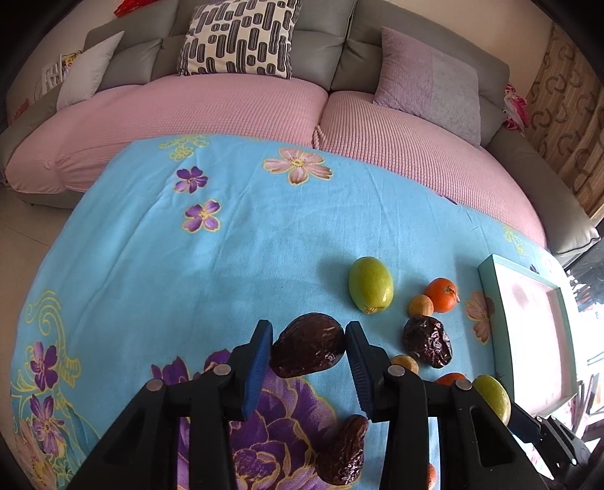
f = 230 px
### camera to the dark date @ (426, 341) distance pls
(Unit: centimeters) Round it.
The depth is 16 cm.

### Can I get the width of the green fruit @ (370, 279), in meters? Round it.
Around 0.04 m, I'd say.

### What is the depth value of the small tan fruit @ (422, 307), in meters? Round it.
The camera is 0.19 m from the small tan fruit @ (422, 307).

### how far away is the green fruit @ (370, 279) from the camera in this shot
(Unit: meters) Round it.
Depth: 0.18 m.

